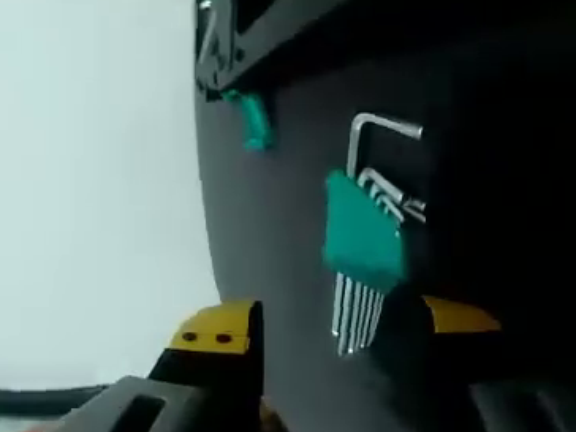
Can you tell how far the green holder near (364,234) is from the camera, in centimetres? A rough figure will do.
Answer:
~13 cm.
Tell me if the black toolbox near (483,187) is beyond 20 cm from the camera.
Answer:
No.
In the actual world, the spot at (363,133) is how far from the green holder near (364,234), in centimetres? A rough figure will do.
Answer:
~5 cm.
Range to the spot at (453,124), in centimetres? A rough figure will do.
Answer:
~10 cm.
